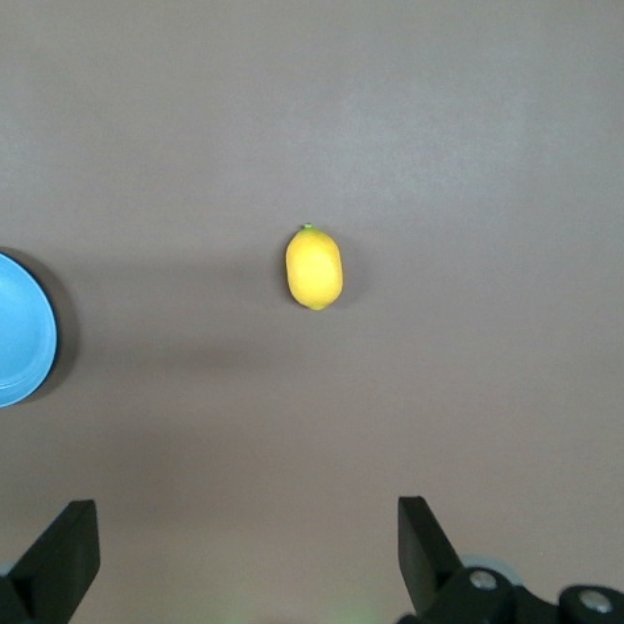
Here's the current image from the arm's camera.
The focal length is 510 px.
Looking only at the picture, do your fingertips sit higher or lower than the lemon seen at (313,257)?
lower
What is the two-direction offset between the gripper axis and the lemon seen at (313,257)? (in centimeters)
right: 4.6 centimeters, up: 8.0 centimeters
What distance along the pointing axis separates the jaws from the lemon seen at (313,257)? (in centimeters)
37.4 centimeters
